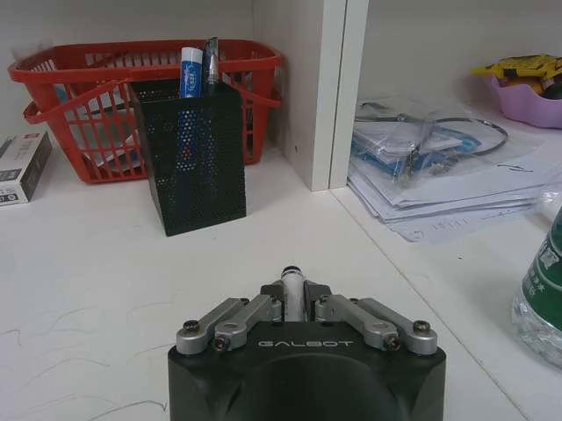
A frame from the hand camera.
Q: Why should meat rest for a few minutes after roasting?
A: Resting helps the meat keep its juices when it is cut.
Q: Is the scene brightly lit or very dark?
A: Fairly bright, with soft light
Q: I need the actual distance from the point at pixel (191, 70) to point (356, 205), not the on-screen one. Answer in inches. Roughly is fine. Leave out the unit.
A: 7
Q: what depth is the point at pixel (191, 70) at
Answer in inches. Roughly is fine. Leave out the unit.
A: 11
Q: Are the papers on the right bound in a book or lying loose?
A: Lying loose in a pile
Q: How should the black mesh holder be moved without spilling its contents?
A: Keep it upright and lift gently
